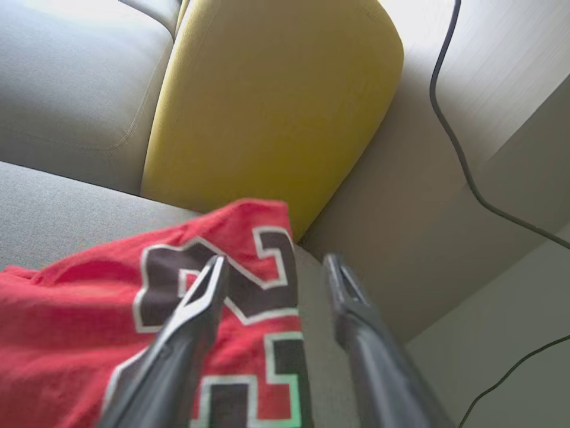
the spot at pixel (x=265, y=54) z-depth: 34.1 cm.
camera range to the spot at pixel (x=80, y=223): 26.3 cm.
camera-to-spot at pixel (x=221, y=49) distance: 33.4 cm.
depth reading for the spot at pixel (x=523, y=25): 29.4 cm.
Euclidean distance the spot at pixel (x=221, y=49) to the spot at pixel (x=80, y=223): 24.2 cm.
